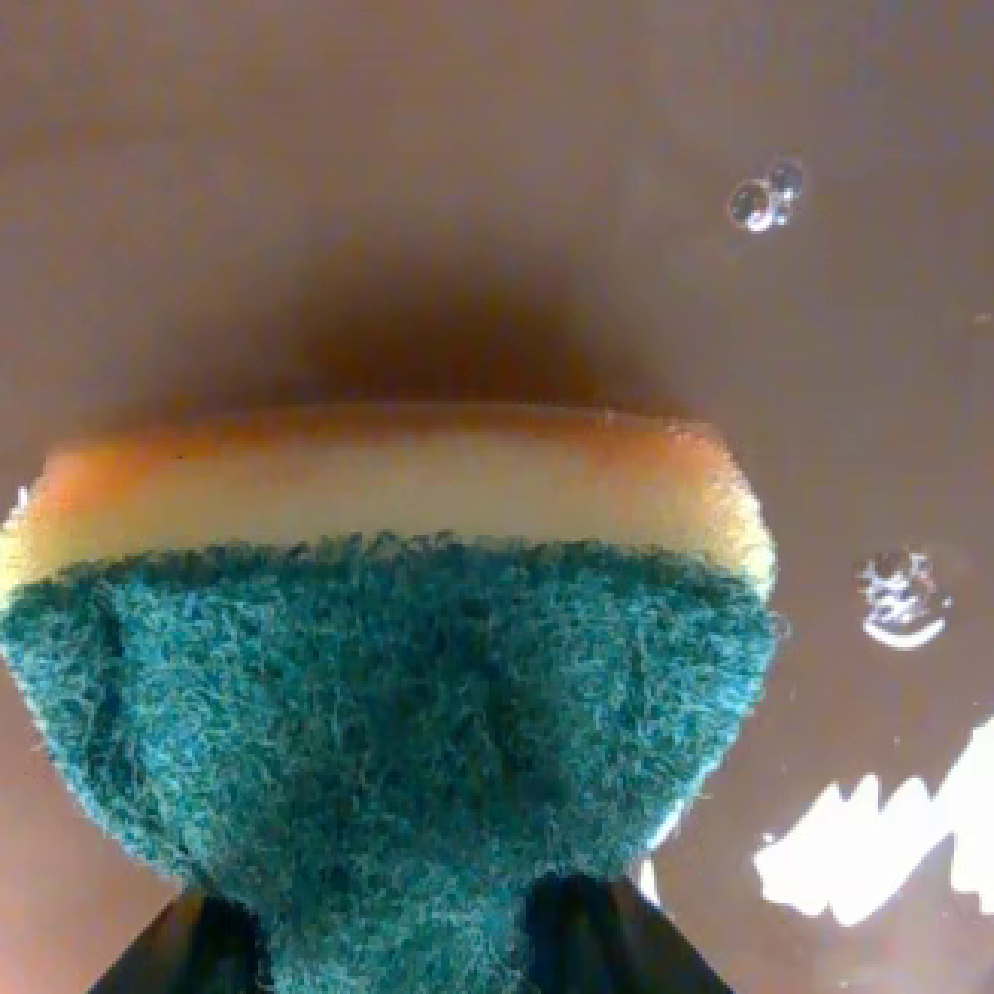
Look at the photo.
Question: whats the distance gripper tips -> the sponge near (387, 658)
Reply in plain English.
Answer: The distance from the fingertips to the sponge near (387, 658) is 4 centimetres.

